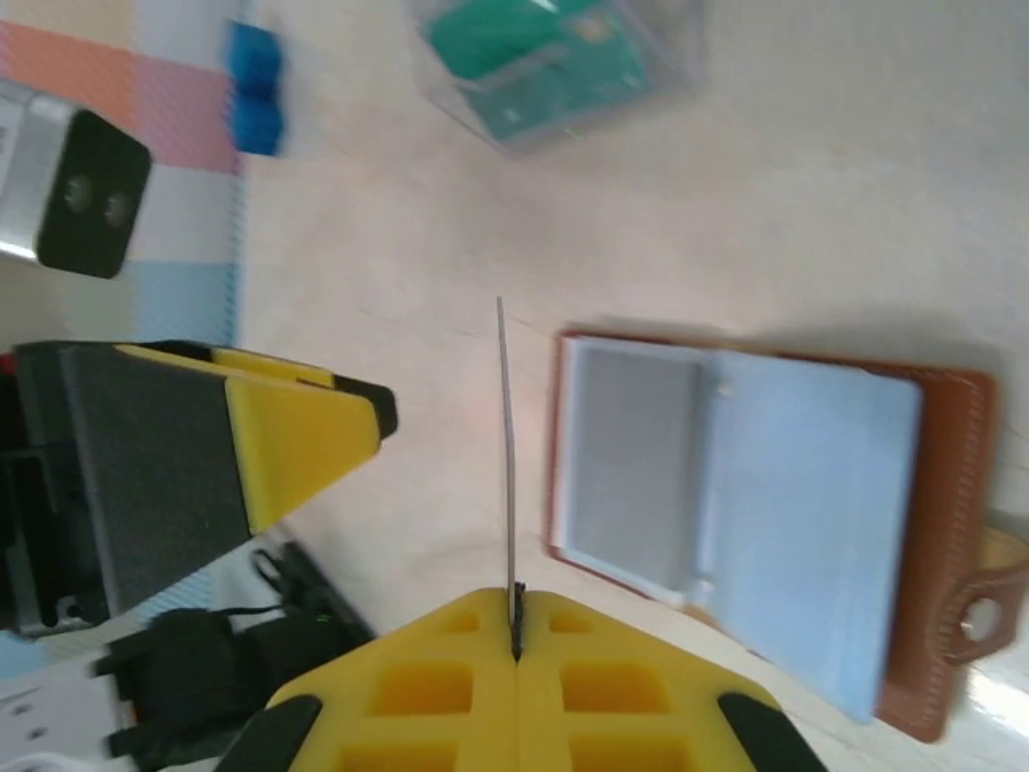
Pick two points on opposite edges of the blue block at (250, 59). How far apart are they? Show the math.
True size ≈ 3.8 cm
Edge pixels: (228, 58), (282, 62)
Apparent size = sqrt((282 - 228)^2 + (62 - 58)^2) = 54 px
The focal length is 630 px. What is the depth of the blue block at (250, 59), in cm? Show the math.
Depth = focal length * true size / apparent size = 630 * 3.8 / 54 = 44.3 cm
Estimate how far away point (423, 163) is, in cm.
34.8
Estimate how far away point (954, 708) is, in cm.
17.7
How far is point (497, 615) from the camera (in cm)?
8.1
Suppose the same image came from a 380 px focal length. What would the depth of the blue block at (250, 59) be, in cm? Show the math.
Depth = focal length * true size / apparent size = 380 * 3.8 / 54 = 26.7 cm
